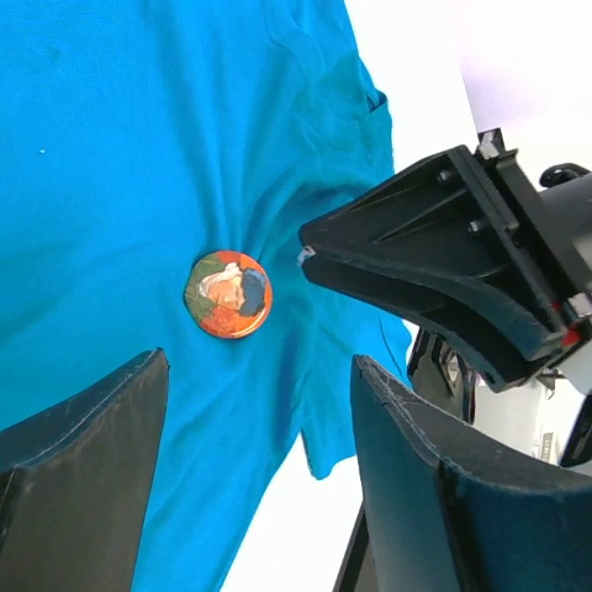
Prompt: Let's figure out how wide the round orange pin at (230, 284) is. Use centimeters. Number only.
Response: 4.2

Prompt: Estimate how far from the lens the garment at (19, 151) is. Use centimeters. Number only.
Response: 19.1

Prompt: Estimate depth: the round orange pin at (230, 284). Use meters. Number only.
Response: 0.263

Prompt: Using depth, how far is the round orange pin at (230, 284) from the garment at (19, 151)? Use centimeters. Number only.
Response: 11.0

